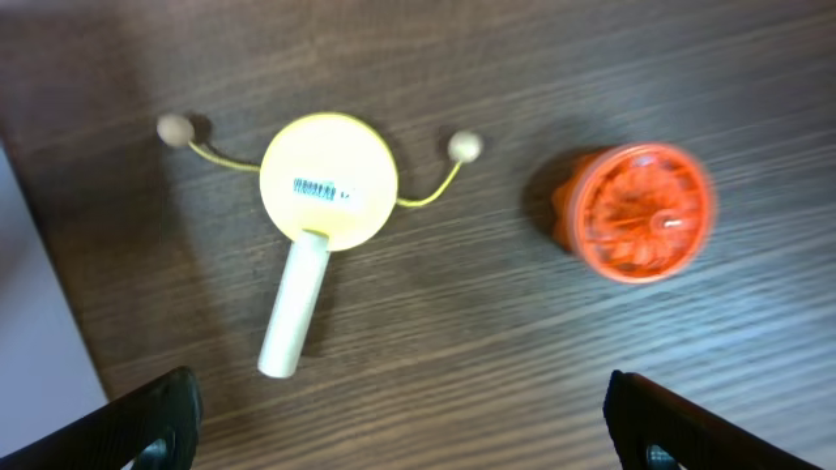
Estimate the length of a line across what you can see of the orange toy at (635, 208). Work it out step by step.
Real size ≈ 5.0 cm
Edges: (592, 266), (681, 150)
Size in pixels = √((681 - 592)² + (266 - 150)²) = 146 px
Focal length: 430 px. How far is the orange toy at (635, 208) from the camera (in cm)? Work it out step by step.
Depth = focal length · real size / size in pixels = 430 · 5.0 / 146 = 14.7 cm
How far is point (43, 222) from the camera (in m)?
0.16
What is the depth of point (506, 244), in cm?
17.3
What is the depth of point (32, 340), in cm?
17.1
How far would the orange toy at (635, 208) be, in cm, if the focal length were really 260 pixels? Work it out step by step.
Depth = focal length · real size / size in pixels = 260 · 5.0 / 146 = 8.9 cm
